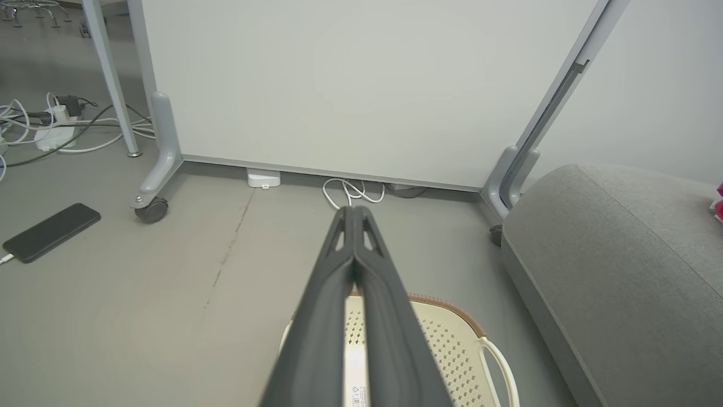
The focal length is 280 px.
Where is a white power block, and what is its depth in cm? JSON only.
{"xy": [264, 178], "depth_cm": 79.4}
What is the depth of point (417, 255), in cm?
71.5
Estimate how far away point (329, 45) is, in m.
0.595
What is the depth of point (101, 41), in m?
0.629
